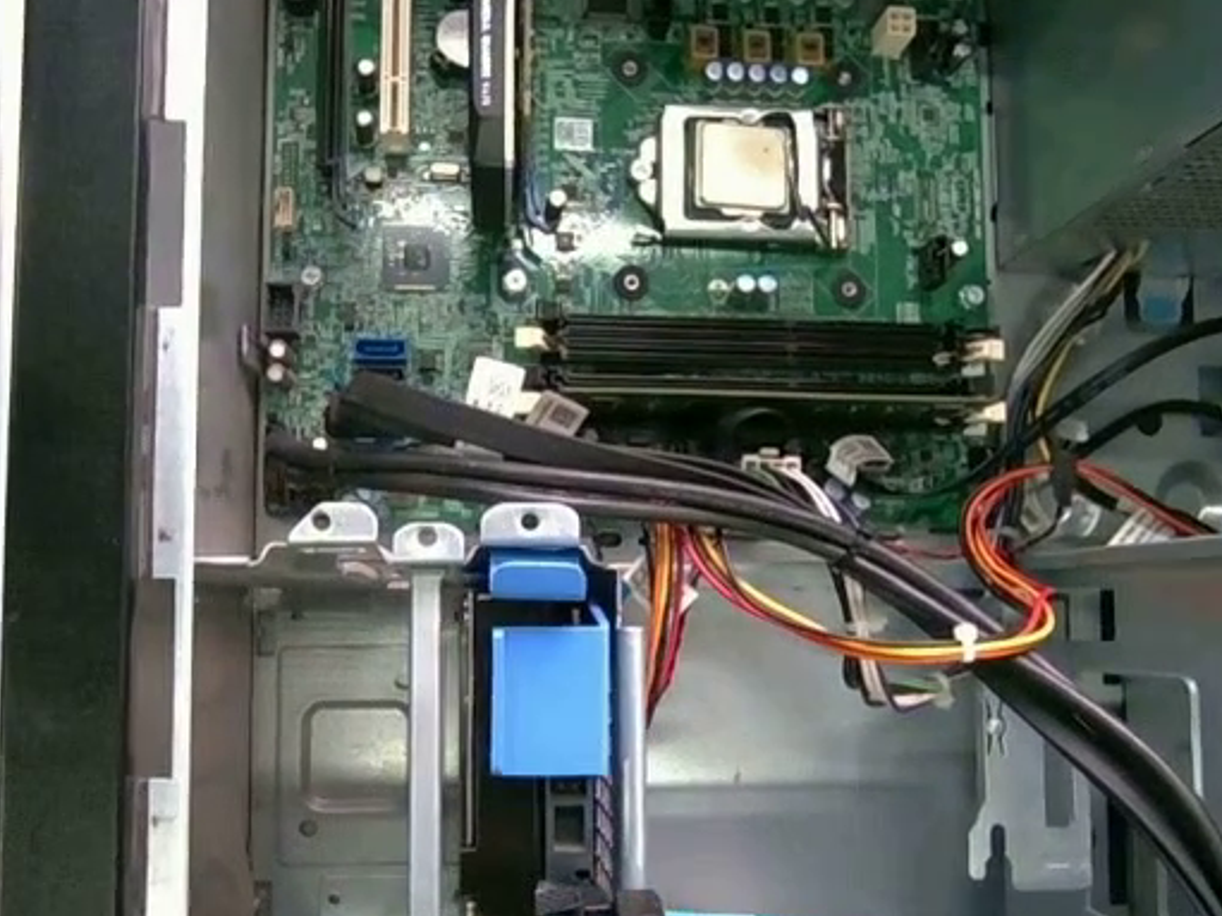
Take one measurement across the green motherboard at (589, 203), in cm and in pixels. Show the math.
Physical size ≈ 24.4 cm
Edges: (269, 203), (986, 203)
Apparent size = 986 − 269 = 717 px
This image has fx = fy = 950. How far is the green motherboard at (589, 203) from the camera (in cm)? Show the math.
Distance from the camera = focal length × physical size ÷ apparent size = 950 × 24.4 ÷ 717 = 32.3 cm
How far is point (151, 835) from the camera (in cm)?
14.9
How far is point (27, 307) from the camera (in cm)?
14.5
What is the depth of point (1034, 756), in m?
0.271
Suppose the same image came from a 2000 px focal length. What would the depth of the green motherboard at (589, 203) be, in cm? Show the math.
Distance from the camera = focal length × physical size ÷ apparent size = 2000 × 24.4 ÷ 717 = 68.1 cm
